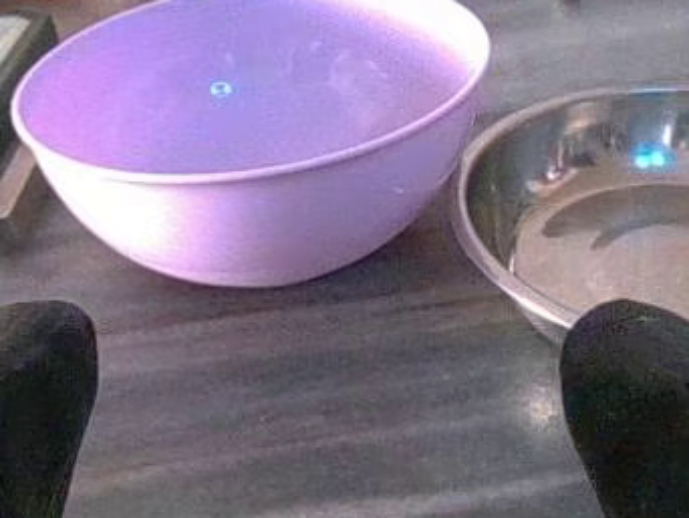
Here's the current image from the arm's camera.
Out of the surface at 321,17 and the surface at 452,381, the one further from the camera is the surface at 321,17.
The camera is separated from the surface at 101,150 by 26.2 centimeters.
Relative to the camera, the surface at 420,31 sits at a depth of 26.9 centimeters.
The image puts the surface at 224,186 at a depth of 19.1 centimeters.
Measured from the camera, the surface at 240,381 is 22.3 centimeters away.
